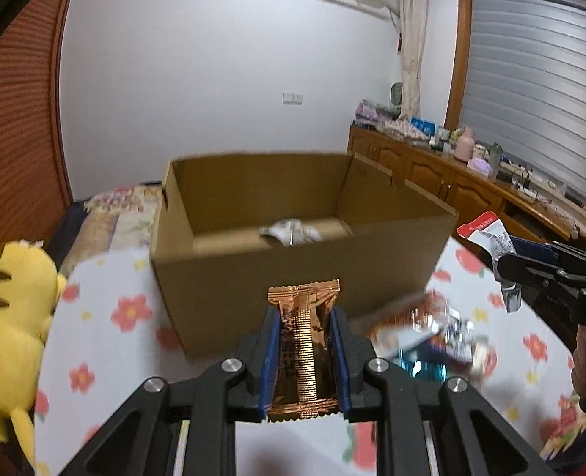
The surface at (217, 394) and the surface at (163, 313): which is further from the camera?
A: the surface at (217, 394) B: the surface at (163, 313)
B
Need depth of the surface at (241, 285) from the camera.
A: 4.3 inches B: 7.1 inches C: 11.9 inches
B
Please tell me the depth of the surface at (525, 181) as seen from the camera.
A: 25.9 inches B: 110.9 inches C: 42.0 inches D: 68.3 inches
C
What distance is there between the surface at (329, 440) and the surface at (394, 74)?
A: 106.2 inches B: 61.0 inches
A
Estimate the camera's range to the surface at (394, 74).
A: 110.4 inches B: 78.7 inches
B
